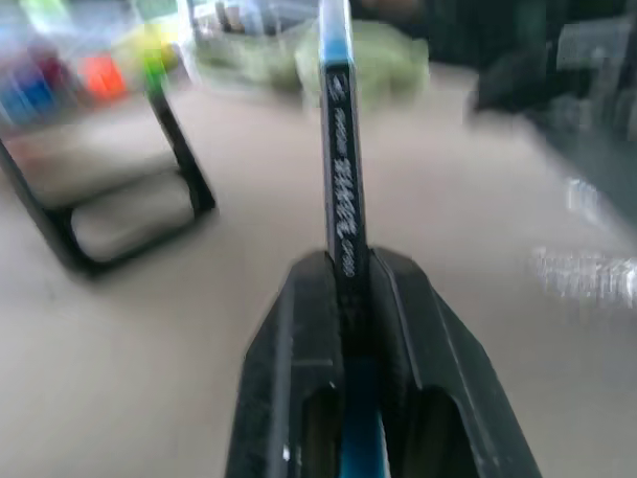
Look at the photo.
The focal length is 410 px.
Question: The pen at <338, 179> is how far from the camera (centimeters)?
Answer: I'd estimate 9.3 centimeters.

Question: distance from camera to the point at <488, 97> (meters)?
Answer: It's about 0.184 meters away.

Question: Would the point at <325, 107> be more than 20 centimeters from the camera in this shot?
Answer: no

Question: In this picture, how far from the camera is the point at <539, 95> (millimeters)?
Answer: Roughly 173 millimeters.

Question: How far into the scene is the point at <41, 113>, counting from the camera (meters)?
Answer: Depth: 0.151 meters.

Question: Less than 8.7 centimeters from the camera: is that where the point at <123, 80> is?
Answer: no

